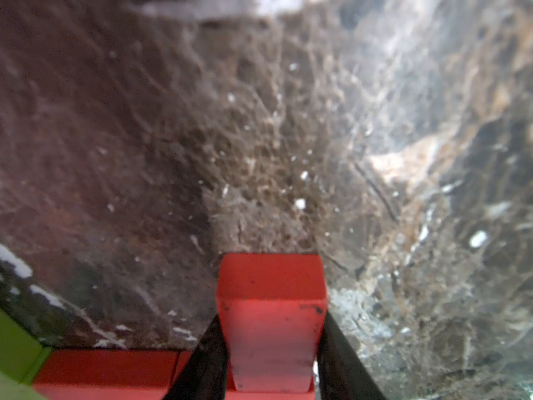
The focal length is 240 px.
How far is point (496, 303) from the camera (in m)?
0.086
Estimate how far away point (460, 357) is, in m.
0.109
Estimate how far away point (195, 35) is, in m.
0.044
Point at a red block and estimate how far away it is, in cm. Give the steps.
Position in the image: (271, 288)
Edge pixels: (221, 323), (323, 324)
Size in pixels = sqrt((323 - 221)**2 + (324 - 323)**2) = 102 px
Physical size ~ 2.9 cm
Depth = focal length * physical size / size in pixels = 240 * 2.9 / 102 = 6.8 cm
